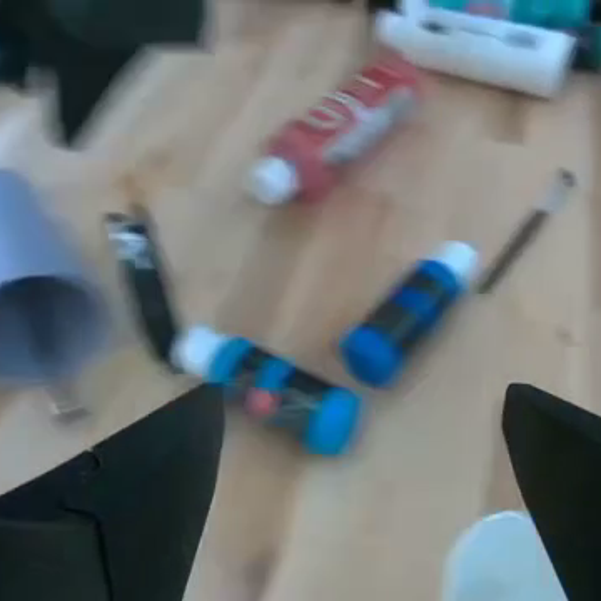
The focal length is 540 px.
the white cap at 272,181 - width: 0.032 metres
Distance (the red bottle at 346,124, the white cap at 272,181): 0.068 metres
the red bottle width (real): 0.046 metres
